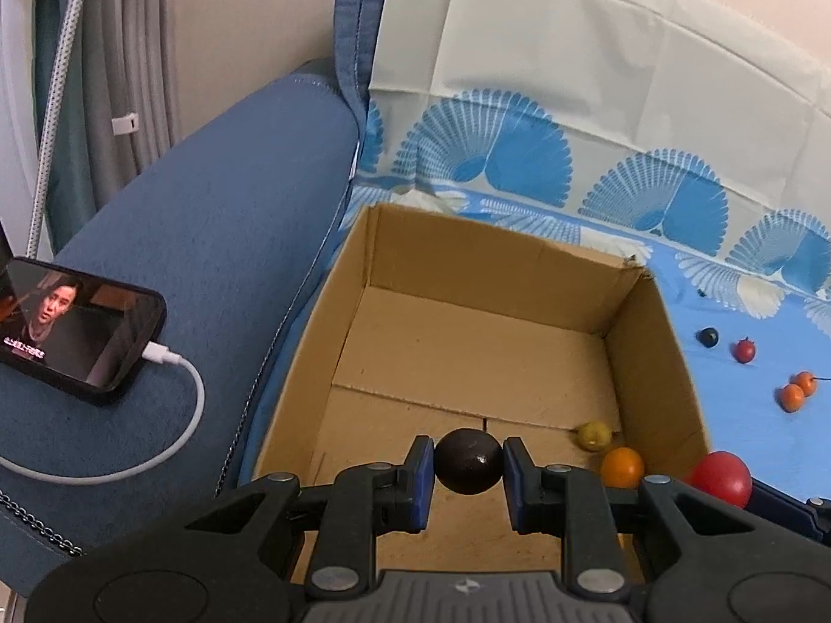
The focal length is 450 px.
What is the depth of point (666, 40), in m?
0.502
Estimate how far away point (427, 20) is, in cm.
49.4
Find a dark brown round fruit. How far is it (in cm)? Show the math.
Pixel: (469, 461)
Opposite edges: (469, 428), (469, 495)
Size in the image = 495 − 428 = 67 px
Actual size ≈ 2.1 cm
Depth = focal length × actual size / size in the image = 450 × 2.1 / 67 = 14.1 cm
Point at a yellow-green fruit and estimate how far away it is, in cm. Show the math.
Pixel: (593, 433)
Opposite edges: (574, 437), (613, 437)
Size in the image = 613 − 574 = 39 px
Actual size ≈ 3.3 cm
Depth = focal length × actual size / size in the image = 450 × 3.3 / 39 = 38.1 cm
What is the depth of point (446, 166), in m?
0.614
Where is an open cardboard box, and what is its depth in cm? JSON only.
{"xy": [483, 260], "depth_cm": 42.5}
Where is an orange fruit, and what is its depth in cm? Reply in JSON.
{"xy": [623, 467], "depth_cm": 33.5}
